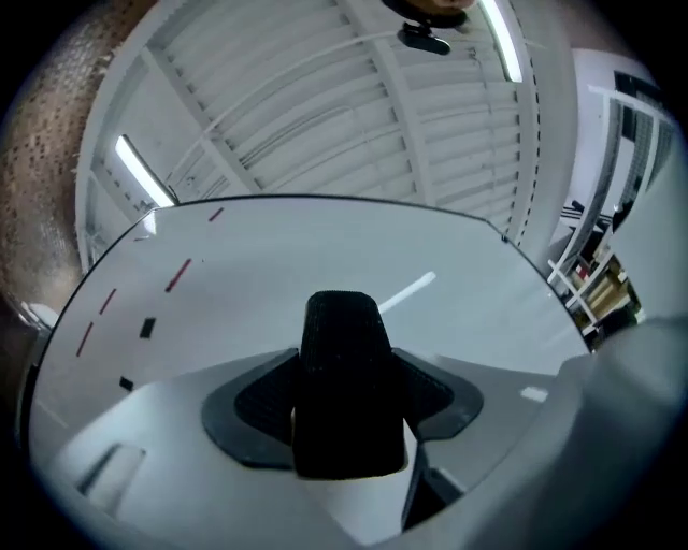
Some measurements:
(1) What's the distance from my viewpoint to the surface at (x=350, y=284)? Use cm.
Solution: about 19.7 cm
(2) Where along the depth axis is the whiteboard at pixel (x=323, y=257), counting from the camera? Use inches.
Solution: about 9.0 in
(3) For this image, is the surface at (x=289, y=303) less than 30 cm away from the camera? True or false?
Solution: true
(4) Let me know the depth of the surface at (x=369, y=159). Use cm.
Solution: about 133.3 cm
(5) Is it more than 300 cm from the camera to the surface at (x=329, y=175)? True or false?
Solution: false
